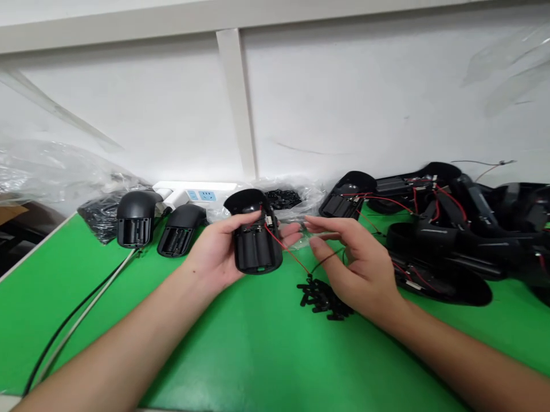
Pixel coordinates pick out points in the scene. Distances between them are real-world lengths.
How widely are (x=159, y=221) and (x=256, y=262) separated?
0.790 ft

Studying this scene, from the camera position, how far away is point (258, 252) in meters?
0.203

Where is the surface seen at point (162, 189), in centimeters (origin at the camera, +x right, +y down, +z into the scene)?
(-24.1, -4.7, 36.4)

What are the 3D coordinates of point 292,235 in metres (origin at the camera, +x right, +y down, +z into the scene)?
(0.021, 0.047, 0.225)

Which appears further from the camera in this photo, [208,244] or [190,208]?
[190,208]

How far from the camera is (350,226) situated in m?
0.201

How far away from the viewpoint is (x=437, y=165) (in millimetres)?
359

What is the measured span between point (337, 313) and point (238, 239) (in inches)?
7.14

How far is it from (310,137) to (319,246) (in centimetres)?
24.1

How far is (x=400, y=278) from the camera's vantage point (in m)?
0.263

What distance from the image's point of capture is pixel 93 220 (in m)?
0.303

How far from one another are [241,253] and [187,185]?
0.854ft

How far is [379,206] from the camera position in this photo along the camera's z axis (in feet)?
1.196

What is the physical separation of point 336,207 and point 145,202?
13.11 inches

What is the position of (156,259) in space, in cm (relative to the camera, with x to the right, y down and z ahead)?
(-21.4, 12.8, 30.7)

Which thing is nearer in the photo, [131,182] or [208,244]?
[208,244]

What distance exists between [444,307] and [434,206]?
0.182 metres

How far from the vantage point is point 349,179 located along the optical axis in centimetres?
35.1

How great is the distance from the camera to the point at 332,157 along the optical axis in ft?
1.154

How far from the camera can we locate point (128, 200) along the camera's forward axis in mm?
294
